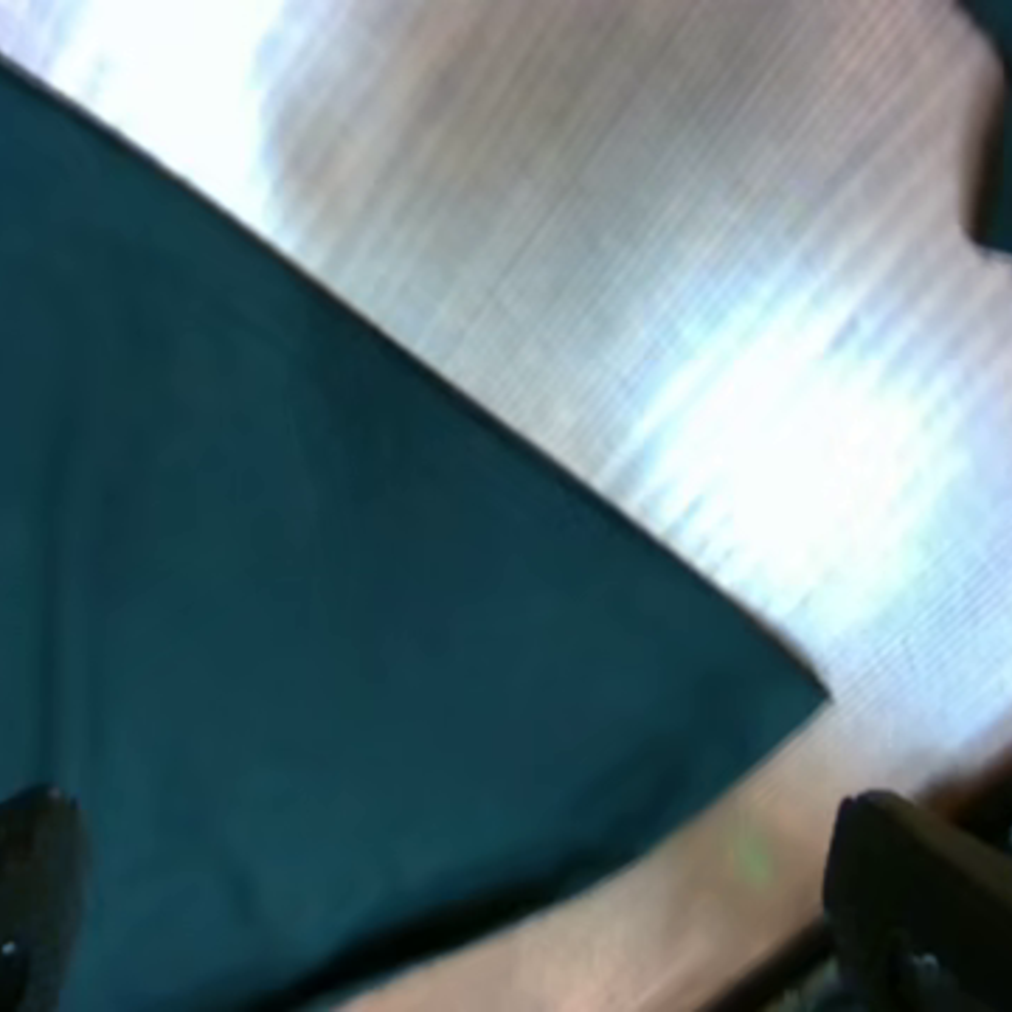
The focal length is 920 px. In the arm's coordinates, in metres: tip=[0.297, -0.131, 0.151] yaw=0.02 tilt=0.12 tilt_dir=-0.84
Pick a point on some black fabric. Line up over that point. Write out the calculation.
Black fabric: at (35, 515)
Going straight down, the gripper lands at: (408, 333)
Error right in the image ≈ -0.104 m
Error up in the image ≈ -0.050 m
Image right, in the arm's axes = (cos(yaw), sin(yaw)) = (cos(0.02), sin(0.02)) = (1.000, 0.020)
Image up, in the arm's axes = (-sin(yaw), cos(yaw)) = (-0.020, 1.000)
Move = error right × image right + error up × image up = -0.104 × (1.000, 0.020) + (-0.050) × (-0.020, 1.000) = (-0.103, -0.052) m
Target = tip + move = (0.297, -0.131) + (-0.103, -0.052) = (0.194, -0.183) m
Length of the move = √((-0.103)² + (-0.052)²) = 0.115 m
Lined up before the move (within 0.02 m)? 0.115 ≥ 0.02, so no
